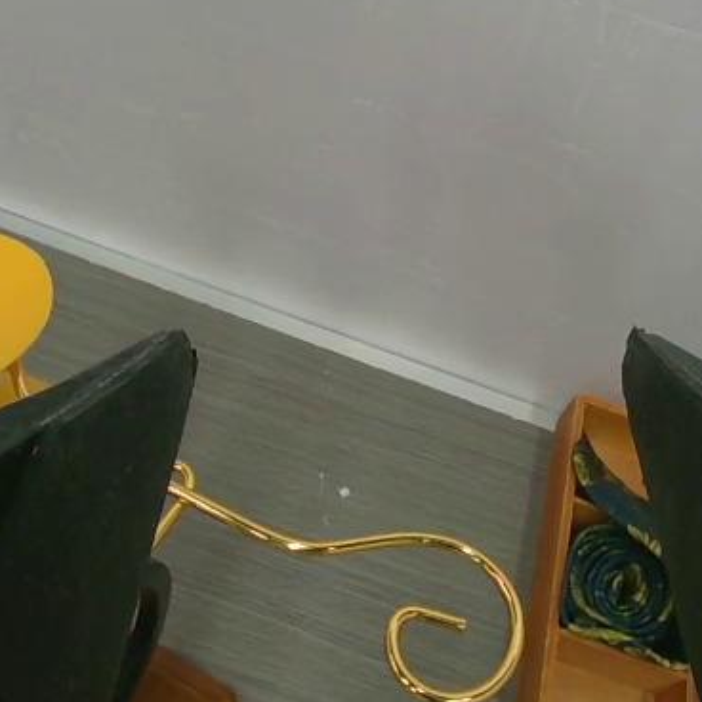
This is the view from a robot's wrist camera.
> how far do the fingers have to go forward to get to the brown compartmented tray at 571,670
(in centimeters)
The brown compartmented tray at 571,670 is 1.9 cm ahead.
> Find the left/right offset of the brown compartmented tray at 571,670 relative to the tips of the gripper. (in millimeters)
My estimate is 100 mm right.
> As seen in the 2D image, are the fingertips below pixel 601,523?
No.
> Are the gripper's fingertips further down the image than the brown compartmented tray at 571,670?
No.
